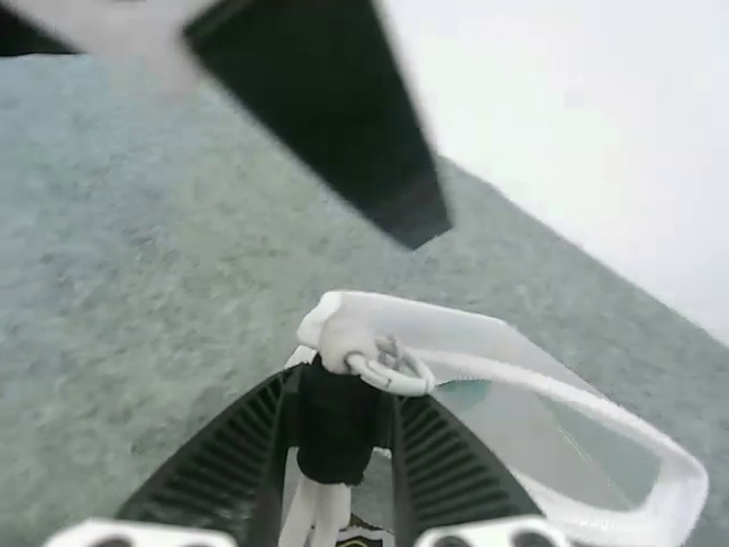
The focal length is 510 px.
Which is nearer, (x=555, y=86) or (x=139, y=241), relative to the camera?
(x=139, y=241)

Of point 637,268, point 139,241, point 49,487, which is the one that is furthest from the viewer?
point 637,268

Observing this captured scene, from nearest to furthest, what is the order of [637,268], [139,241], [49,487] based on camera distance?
1. [49,487]
2. [139,241]
3. [637,268]

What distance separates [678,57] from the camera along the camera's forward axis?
1.313ft

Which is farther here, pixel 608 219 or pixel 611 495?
pixel 608 219

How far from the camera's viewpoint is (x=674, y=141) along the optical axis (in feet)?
1.385

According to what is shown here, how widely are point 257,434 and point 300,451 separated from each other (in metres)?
0.028

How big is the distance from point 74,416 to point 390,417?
0.654 ft

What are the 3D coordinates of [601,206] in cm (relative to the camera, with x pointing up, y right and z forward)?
(6.1, 20.7, 46.9)

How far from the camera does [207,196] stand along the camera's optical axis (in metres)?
0.383

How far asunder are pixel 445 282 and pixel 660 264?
0.209 meters

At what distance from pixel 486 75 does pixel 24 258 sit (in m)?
0.421

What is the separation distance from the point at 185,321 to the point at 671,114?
40.2cm

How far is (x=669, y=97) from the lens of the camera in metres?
0.415

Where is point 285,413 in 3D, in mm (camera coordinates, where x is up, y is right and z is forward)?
(-31, -20, 114)

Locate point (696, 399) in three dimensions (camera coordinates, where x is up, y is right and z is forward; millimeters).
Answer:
(-85, 220, 351)

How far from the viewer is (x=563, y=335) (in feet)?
1.187

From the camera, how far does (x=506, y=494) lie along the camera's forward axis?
8.4 centimetres

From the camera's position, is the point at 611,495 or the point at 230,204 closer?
the point at 611,495

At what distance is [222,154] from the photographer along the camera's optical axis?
1.398ft

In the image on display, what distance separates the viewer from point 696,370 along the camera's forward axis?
373mm

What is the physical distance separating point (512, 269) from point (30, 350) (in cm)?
32.1

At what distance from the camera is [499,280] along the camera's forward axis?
39.2 centimetres
